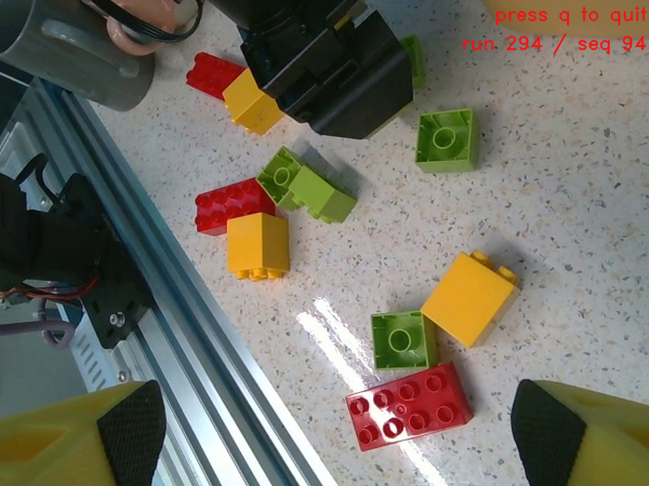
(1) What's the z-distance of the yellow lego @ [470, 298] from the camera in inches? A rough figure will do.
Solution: Close to 8 inches.
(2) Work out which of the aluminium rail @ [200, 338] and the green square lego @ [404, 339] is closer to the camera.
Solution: The green square lego is the nearer one.
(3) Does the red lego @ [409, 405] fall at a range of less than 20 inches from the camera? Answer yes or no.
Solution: Yes
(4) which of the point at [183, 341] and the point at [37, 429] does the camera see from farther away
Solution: The point at [183, 341], I'd say.
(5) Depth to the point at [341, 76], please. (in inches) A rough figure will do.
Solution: About 8 inches.
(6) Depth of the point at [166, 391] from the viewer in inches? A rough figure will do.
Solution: About 14 inches.
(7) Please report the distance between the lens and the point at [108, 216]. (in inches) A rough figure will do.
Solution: It's 17 inches away.
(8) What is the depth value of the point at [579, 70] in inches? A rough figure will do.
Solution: I'd estimate 9 inches.
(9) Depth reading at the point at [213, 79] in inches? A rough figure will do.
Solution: It's 14 inches away.
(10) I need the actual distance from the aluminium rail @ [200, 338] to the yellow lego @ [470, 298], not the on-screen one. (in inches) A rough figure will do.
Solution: Just about 9 inches.
